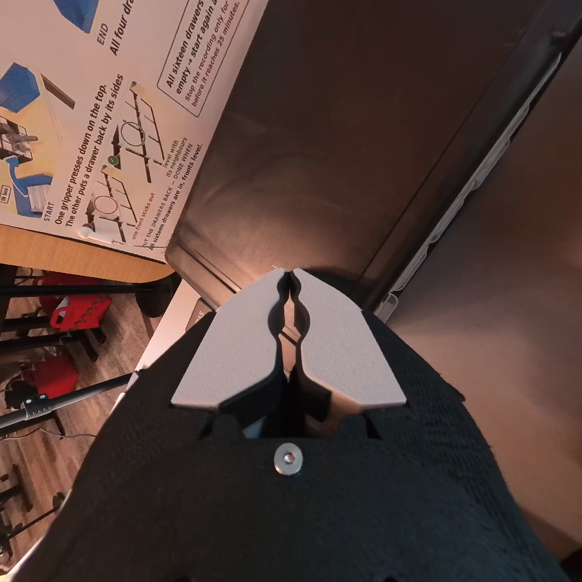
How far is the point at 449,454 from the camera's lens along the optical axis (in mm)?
53

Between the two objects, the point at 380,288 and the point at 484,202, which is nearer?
the point at 380,288

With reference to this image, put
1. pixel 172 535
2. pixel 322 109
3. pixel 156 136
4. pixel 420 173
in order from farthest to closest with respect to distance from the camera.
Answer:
pixel 156 136 → pixel 322 109 → pixel 420 173 → pixel 172 535

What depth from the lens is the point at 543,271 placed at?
0.833ft

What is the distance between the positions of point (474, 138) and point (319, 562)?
0.488 feet

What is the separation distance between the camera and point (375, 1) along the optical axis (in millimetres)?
124

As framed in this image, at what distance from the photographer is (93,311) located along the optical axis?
181.7 centimetres

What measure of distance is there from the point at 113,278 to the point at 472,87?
1.027 ft

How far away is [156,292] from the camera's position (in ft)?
4.959

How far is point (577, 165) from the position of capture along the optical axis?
0.242m

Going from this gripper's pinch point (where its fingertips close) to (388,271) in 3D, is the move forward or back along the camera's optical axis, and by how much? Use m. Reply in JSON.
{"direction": "back", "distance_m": 0.020}

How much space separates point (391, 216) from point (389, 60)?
0.252 ft

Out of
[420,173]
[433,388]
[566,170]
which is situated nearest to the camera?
[433,388]

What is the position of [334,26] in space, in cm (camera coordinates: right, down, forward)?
(2.4, -14.4, 13.3)

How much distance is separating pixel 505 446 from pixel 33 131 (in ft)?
1.652

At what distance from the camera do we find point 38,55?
0.475 feet

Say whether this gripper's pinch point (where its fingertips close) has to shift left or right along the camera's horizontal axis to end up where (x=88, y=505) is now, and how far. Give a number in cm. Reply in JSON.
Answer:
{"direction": "left", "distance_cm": 3.8}

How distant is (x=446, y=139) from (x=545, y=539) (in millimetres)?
406

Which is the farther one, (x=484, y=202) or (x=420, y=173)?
(x=484, y=202)

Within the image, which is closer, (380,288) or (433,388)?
(433,388)

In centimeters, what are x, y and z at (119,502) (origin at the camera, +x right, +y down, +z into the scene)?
(-3.1, 3.8, 4.4)

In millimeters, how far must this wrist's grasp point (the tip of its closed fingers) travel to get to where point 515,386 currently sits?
295

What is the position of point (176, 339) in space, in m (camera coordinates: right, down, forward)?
(-0.240, 0.101, 0.511)

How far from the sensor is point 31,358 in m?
2.095

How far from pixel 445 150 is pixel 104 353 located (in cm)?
248.3

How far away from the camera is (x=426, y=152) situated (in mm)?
114

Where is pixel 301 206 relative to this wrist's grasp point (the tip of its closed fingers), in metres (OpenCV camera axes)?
(0.007, -0.040, 0.001)
